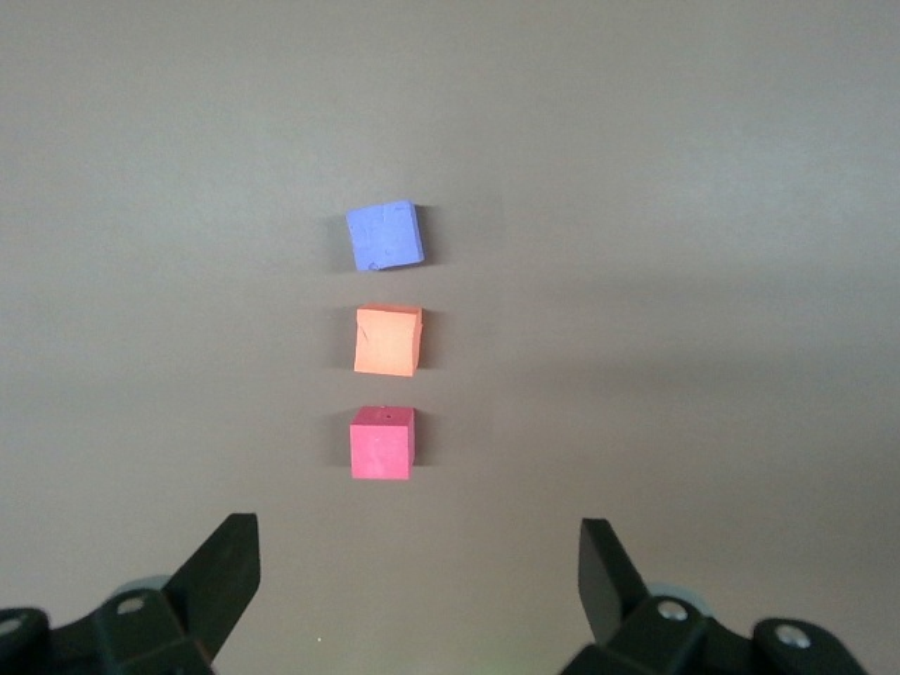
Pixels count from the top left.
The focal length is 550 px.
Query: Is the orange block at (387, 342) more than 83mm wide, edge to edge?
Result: nope
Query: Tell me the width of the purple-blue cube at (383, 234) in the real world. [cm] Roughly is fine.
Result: The real-world width of the purple-blue cube at (383, 234) is close to 7cm.
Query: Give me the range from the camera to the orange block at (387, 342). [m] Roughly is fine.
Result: The distance between the lens and the orange block at (387, 342) is 0.54m.
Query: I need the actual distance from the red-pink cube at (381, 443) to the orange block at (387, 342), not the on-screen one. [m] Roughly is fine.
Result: As the crow flies, the red-pink cube at (381, 443) to the orange block at (387, 342) is 0.11m.
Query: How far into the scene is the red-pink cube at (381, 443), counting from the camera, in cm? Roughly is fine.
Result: The camera sees the red-pink cube at (381, 443) at a depth of 56cm.
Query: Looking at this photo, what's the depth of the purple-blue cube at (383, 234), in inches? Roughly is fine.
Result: The depth of the purple-blue cube at (383, 234) is 20in.
